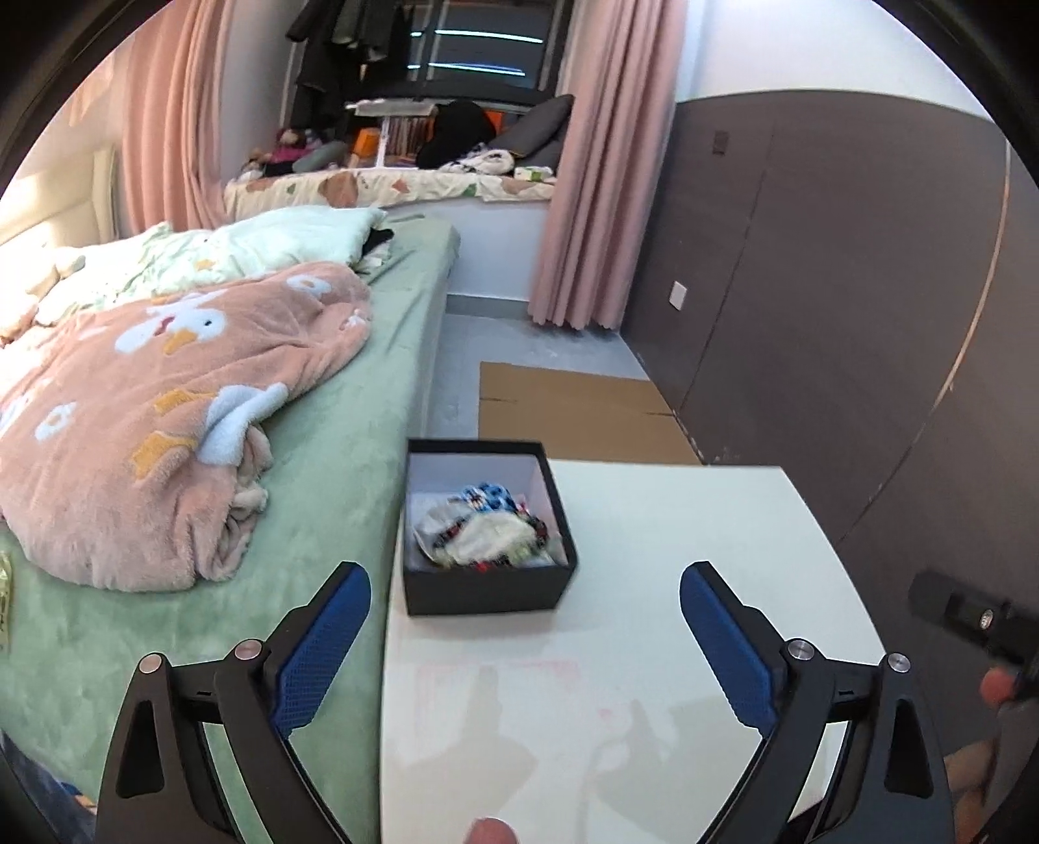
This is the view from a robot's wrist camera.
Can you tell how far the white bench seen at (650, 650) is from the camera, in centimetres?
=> 24.6 cm
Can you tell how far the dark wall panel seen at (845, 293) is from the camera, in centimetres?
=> 58.5 cm
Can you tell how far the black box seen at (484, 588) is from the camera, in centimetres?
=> 22.5 cm
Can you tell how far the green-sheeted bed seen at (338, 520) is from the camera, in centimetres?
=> 29.1 cm
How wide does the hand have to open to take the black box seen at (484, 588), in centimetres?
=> 10.6 cm
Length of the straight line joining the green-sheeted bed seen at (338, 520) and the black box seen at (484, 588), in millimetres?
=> 142 mm
